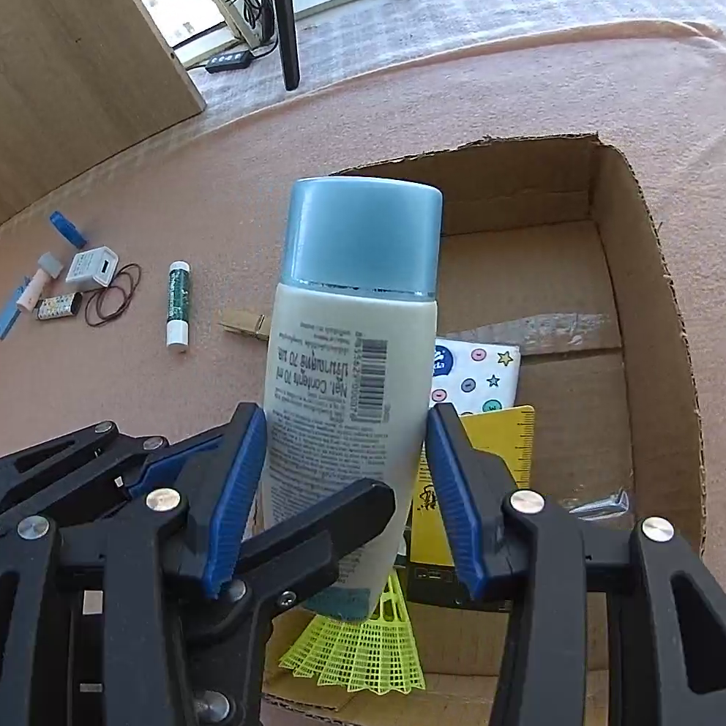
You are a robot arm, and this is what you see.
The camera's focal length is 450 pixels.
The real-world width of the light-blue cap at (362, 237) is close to 4cm.
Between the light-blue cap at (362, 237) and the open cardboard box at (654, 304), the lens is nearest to the light-blue cap.
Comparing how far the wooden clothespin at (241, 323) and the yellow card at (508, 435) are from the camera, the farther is the wooden clothespin.
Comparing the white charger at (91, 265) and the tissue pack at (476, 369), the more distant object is the white charger.
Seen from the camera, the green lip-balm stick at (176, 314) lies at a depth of 31cm.
